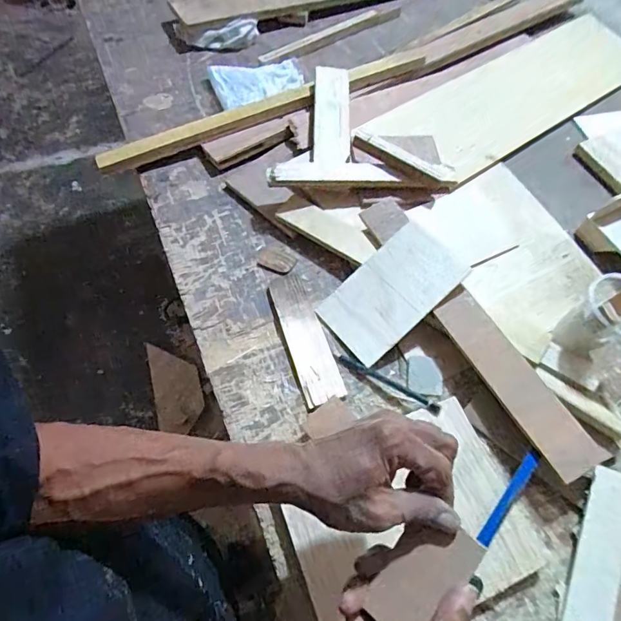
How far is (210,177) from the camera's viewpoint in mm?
664

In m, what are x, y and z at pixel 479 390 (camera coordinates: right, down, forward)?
(0.186, 0.088, 0.489)

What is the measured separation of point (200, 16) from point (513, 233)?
69.6 cm

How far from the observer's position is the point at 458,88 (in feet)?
2.400

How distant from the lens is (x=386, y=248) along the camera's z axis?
53.8 centimetres

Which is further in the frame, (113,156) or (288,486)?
(113,156)

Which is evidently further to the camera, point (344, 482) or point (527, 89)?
point (527, 89)

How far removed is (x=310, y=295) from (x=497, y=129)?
0.425 metres

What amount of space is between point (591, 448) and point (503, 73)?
0.650 meters

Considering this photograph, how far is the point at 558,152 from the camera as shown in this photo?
71.0 cm

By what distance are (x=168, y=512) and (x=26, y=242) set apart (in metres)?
1.860

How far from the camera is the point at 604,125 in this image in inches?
29.21

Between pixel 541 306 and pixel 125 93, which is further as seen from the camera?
pixel 125 93

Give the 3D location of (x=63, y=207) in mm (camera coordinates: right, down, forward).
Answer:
(-1049, -436, 1888)

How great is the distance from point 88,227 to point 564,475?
188.5 cm

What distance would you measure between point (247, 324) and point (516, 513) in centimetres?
34.9

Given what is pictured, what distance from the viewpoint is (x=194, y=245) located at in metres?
0.596

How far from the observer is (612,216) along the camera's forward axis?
607 millimetres

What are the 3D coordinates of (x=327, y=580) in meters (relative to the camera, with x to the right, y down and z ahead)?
(0.015, 0.239, 0.393)

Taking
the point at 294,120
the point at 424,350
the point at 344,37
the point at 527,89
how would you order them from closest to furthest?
1. the point at 424,350
2. the point at 294,120
3. the point at 527,89
4. the point at 344,37

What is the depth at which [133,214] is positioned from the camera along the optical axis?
72.40 inches

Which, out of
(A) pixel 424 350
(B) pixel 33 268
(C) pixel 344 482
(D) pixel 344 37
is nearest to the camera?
(C) pixel 344 482

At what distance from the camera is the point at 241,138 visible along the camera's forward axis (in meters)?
0.680
